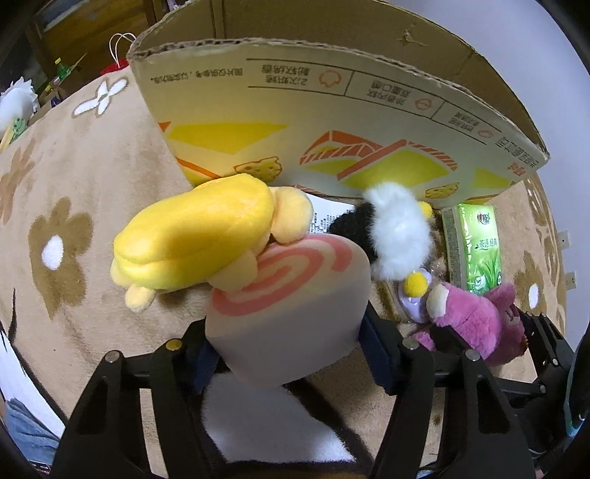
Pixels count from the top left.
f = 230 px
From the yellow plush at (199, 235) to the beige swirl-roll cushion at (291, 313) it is 4 cm.
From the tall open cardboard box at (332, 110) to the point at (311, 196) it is 8 cm.
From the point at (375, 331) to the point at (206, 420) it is 12 cm.
